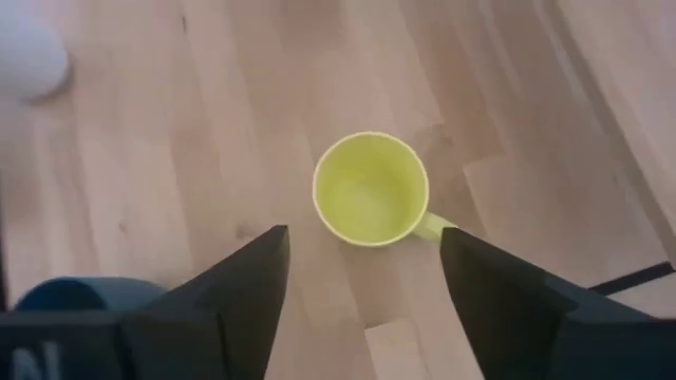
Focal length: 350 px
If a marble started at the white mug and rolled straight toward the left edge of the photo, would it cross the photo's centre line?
no
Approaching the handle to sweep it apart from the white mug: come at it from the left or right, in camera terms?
left
